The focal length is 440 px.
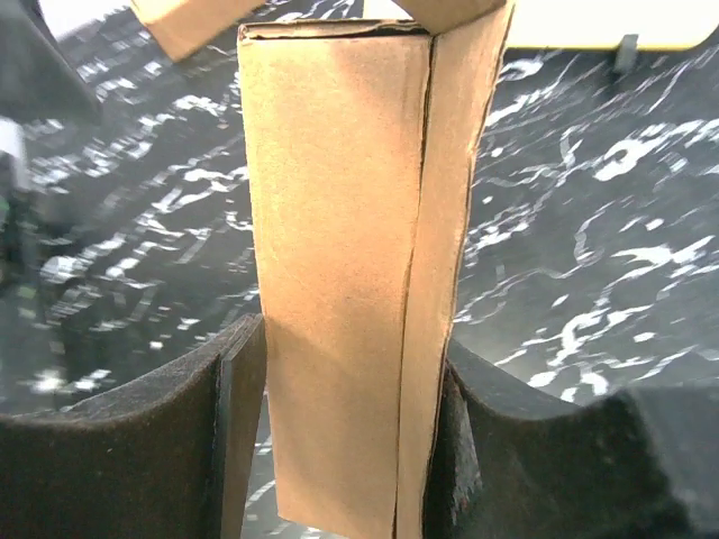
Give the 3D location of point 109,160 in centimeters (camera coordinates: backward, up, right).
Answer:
(-49.5, 12.8, -28.3)

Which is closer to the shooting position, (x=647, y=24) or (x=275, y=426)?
(x=275, y=426)

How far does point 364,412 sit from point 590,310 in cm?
25.5

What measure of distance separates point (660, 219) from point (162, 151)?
47.9cm

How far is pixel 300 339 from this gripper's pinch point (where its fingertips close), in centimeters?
2.3

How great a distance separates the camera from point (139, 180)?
472 mm

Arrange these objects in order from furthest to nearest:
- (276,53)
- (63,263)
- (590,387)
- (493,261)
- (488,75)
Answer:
(63,263) > (493,261) > (590,387) > (276,53) > (488,75)

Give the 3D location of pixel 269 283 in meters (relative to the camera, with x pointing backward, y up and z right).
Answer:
(-0.125, -0.003, -0.026)

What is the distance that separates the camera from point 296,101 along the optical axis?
0.102 meters

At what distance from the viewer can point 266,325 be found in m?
0.131

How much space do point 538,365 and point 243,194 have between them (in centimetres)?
30.5

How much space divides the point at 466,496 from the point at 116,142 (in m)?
0.557

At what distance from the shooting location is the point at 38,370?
411 millimetres

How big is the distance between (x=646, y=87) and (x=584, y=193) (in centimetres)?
12.1

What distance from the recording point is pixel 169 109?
50.4 cm

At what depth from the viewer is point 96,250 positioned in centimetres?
44.8

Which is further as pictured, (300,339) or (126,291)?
(126,291)

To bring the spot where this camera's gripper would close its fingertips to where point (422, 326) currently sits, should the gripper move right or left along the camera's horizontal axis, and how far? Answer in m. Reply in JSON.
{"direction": "right", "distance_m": 0.022}

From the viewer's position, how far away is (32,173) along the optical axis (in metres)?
0.516

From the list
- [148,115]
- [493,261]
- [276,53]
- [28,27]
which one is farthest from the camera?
[148,115]

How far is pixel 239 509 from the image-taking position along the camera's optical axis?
10.3 centimetres

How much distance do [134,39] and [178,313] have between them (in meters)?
0.402

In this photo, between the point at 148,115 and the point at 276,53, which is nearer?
the point at 276,53

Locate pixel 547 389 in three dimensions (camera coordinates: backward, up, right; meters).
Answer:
(-0.309, -0.081, 0.132)

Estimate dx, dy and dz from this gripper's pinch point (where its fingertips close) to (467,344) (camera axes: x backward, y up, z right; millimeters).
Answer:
(-184, -36, 89)

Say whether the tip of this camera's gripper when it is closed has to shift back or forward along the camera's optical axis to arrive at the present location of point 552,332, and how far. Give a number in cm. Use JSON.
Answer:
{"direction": "forward", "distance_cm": 17.3}

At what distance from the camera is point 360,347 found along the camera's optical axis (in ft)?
0.403
